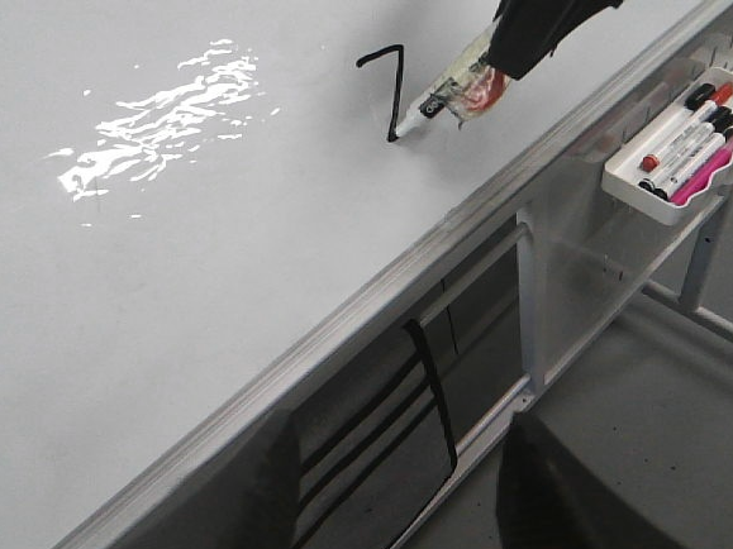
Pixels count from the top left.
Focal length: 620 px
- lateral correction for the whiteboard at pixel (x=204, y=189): left
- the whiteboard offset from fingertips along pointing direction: 22.2 cm
